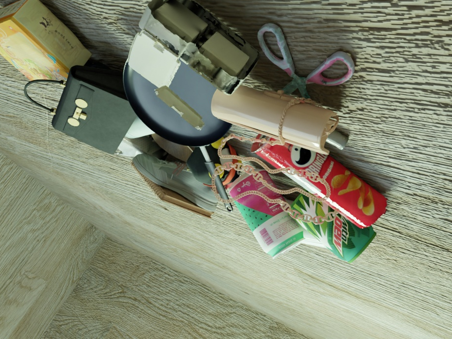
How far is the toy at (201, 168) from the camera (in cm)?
90.7
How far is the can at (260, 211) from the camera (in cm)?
88.7
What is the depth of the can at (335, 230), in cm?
81.8
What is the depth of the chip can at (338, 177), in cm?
73.3
